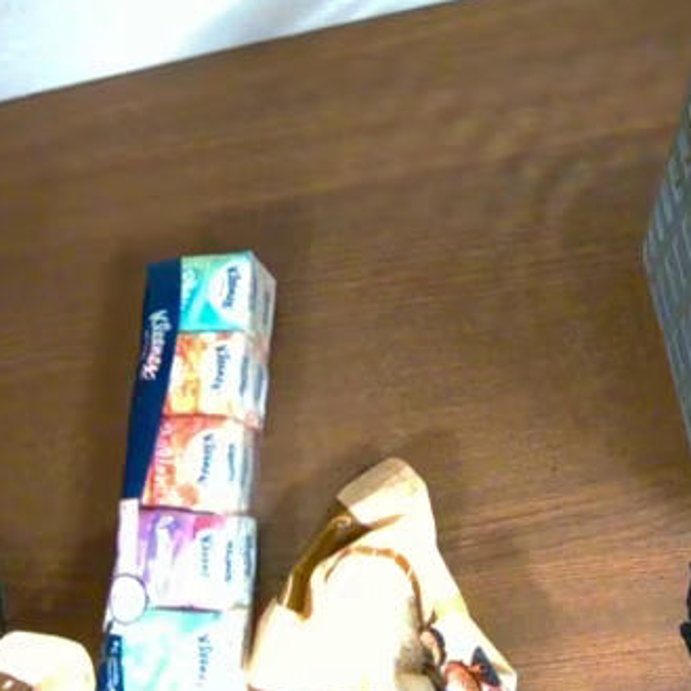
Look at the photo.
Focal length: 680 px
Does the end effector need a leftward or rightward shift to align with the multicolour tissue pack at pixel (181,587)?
left
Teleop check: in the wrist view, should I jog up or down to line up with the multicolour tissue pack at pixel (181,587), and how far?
0.22 metres down
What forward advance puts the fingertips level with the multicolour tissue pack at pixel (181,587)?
0.21 metres
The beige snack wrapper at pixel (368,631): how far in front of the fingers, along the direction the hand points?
0.20 metres
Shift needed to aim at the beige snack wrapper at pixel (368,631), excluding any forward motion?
0.00 metres to the right and 0.24 metres down
